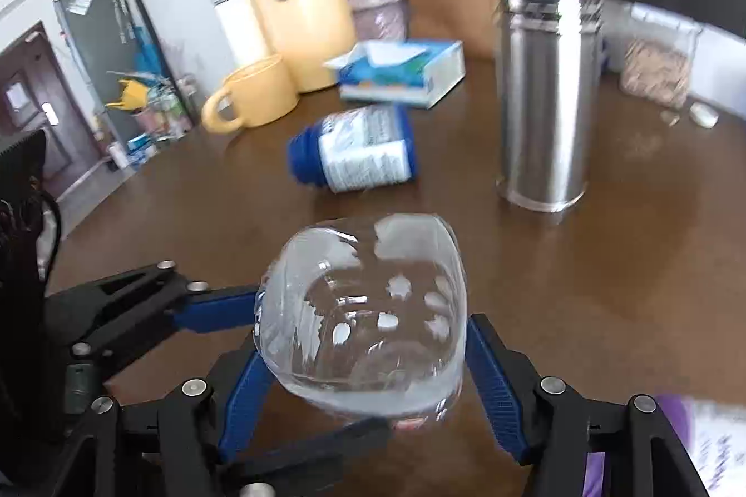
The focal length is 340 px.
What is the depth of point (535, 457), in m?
0.06
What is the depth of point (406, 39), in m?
0.58
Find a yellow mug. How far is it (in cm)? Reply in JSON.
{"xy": [262, 91], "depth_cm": 41.3}
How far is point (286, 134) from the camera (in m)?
0.40
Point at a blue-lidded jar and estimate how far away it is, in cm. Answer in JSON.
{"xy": [361, 148], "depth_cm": 24.0}
